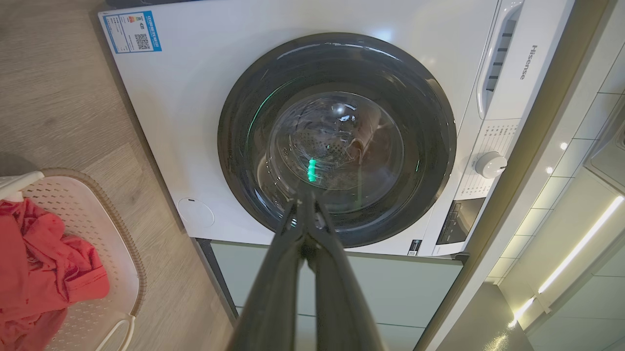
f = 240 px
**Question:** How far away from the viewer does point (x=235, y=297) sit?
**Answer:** approximately 38.1 inches

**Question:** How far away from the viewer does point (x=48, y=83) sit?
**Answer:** approximately 15.2 inches

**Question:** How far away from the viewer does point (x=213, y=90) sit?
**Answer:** approximately 18.8 inches

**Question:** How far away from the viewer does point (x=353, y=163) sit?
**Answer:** approximately 21.5 inches

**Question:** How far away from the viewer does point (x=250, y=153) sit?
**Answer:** approximately 20.6 inches

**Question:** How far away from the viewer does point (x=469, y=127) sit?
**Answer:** approximately 17.4 inches

